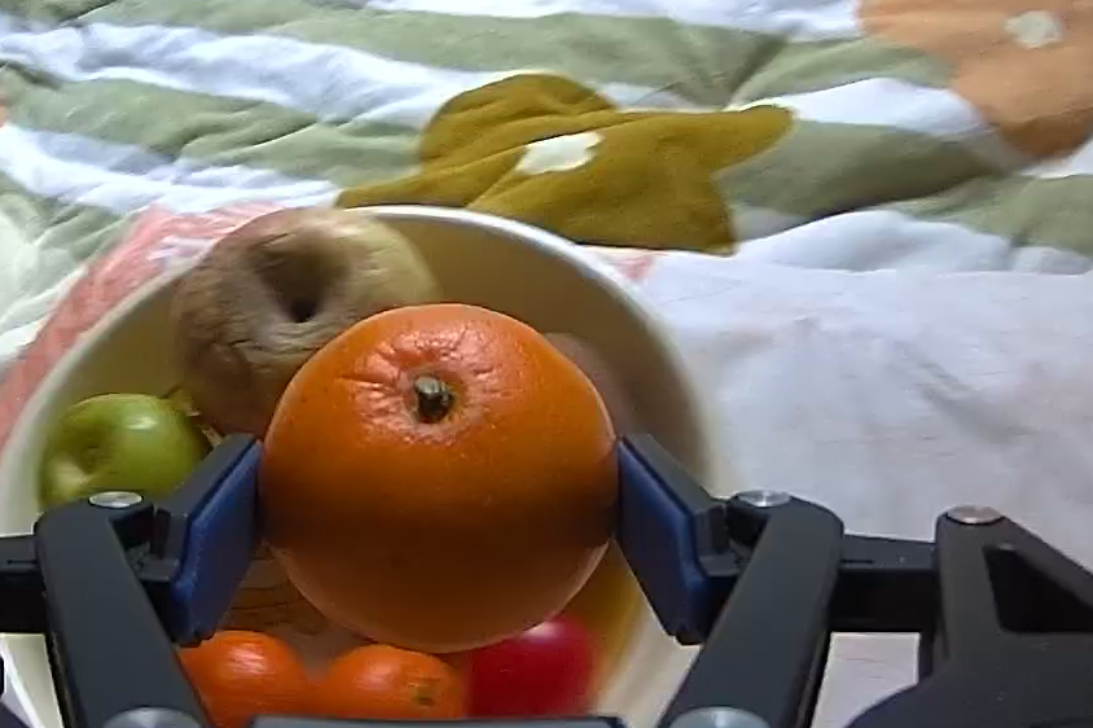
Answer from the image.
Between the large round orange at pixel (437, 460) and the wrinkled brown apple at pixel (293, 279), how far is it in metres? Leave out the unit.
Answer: 0.136
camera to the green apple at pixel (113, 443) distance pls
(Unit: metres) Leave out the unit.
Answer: 0.229
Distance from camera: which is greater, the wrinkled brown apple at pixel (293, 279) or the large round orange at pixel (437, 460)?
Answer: wrinkled brown apple
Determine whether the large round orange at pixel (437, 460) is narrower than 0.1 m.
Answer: yes
